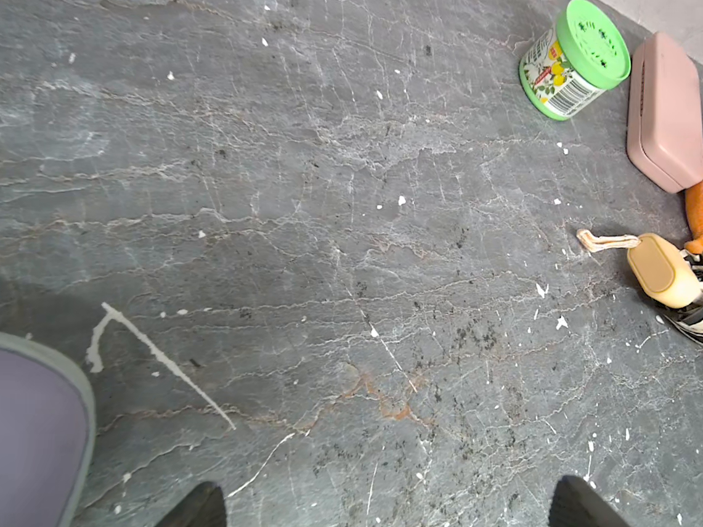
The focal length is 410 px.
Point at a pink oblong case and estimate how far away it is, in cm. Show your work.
Pixel: (663, 86)
Edge pixels: (657, 33), (668, 192)
Span in the image = √((668 − 657)² + (192 − 33)²) = 159 px
True span ≈ 15.9 cm
Depth = focal length × true span / span in the image = 410 × 15.9 / 159 = 41.0 cm
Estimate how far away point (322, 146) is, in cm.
23.4
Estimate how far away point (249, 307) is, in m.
0.190
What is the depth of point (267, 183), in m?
0.212
